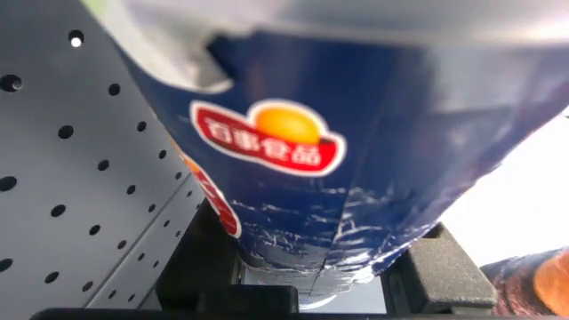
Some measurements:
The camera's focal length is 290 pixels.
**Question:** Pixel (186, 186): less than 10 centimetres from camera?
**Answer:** no

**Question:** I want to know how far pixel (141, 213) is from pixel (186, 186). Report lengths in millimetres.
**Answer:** About 37 millimetres apart.

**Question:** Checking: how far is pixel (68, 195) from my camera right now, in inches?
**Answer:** Depth: 4.7 inches.

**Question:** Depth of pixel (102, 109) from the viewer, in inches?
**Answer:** Roughly 4.6 inches.

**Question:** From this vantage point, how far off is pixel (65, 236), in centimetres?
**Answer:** I'd estimate 12.6 centimetres.

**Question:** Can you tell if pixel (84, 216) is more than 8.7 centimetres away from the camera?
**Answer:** yes

